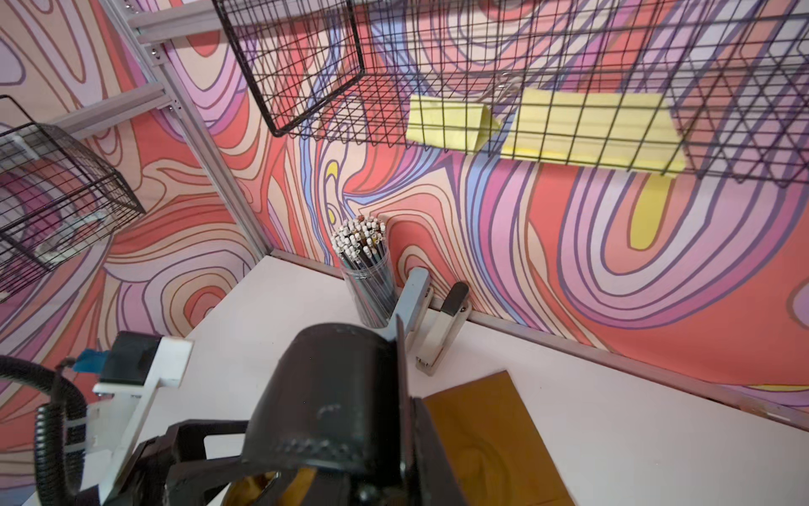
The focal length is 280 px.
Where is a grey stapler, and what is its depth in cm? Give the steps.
Pixel: (456, 308)
Edge pixels: (422, 370), (468, 286)
Span in pixels = sqrt((468 - 422)^2 + (370 - 286)^2) = 96 px
Real span: about 15.1 cm
Depth = focal length * real span / span in pixels = 280 * 15.1 / 96 = 44.0 cm
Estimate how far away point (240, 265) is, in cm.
72.2
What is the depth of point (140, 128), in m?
0.511
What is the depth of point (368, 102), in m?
0.391
